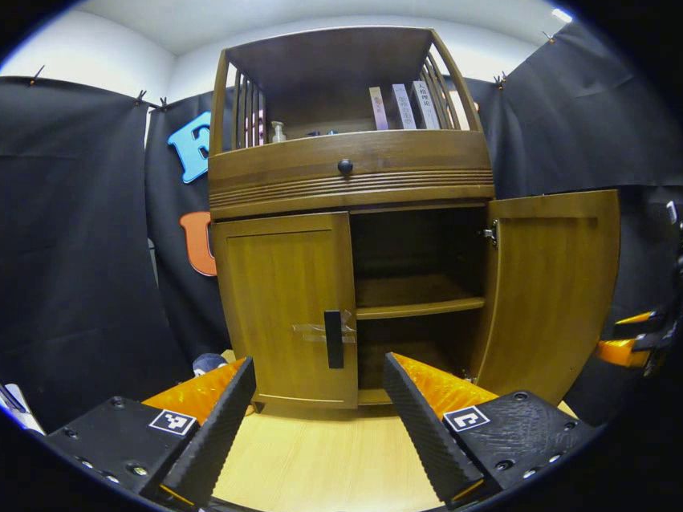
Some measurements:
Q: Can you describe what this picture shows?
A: A fisheye view from a gripper shows a brown wooden cabinet with one door open, standing on a light wooden surface with black curtains behind it.
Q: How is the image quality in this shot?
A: It is fairly clear and adequately lit, with strong fisheye distortion and dark corners.
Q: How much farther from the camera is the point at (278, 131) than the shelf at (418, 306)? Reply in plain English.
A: The point at (278, 131) is farther by 0.240 m.
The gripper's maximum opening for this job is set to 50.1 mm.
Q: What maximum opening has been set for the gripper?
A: The maximum opening is set to 50.1 mm.
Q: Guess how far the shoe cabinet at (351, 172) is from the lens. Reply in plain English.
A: It's roughly 0.411 m from the lens.
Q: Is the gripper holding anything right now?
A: No, nothing is between its jaws.
